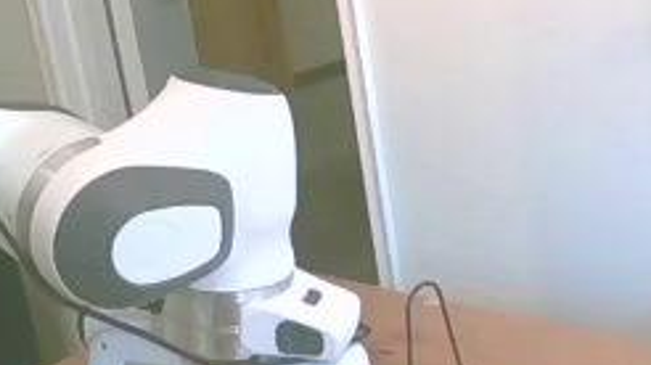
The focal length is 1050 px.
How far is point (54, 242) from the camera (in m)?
0.574
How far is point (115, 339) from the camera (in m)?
0.710
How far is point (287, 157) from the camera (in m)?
0.663
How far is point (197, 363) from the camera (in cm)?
69.2
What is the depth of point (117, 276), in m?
0.582
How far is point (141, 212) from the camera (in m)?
0.580
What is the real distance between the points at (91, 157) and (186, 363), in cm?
18.3
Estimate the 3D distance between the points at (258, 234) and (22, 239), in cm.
13.8
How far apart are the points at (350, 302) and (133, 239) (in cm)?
17.9
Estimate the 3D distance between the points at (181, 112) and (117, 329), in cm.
17.9
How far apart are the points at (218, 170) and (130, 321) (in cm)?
16.0
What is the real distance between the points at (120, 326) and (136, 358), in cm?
2.5
